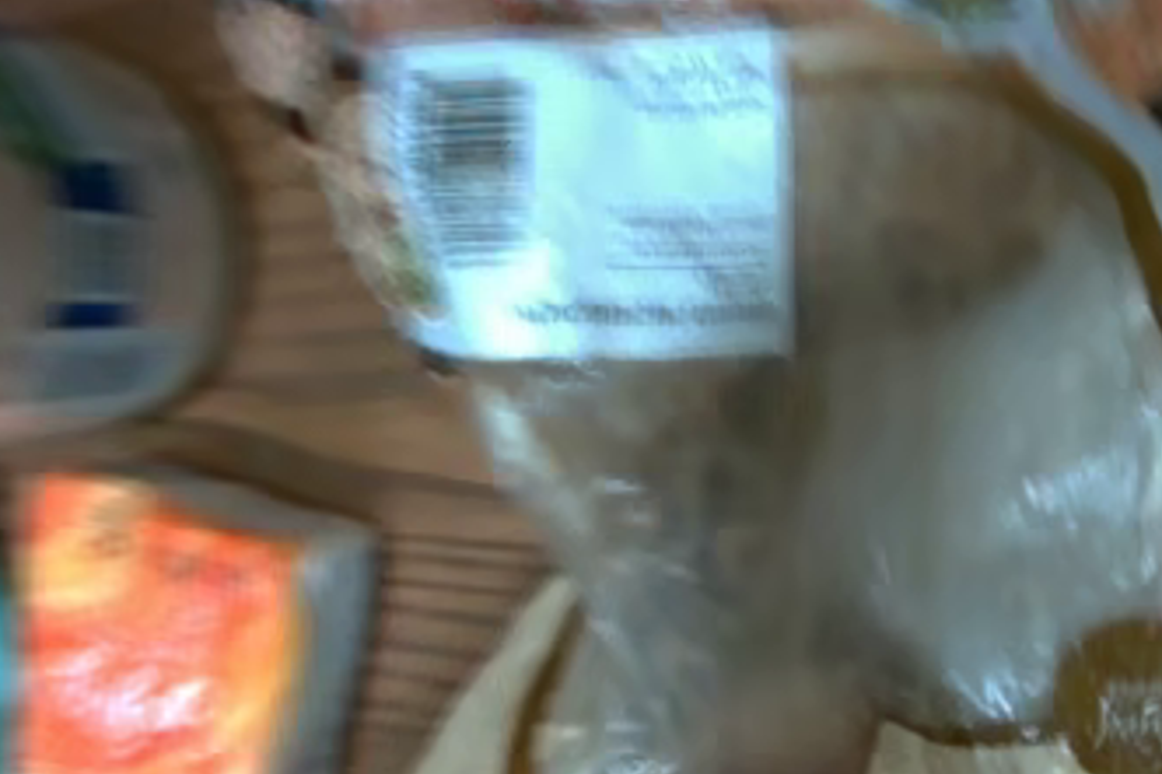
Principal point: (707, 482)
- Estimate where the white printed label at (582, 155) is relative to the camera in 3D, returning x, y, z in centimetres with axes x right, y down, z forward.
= (-1.5, -3.8, 13.4)
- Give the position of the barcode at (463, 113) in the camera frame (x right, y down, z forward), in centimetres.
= (-2.9, -4.4, 13.5)
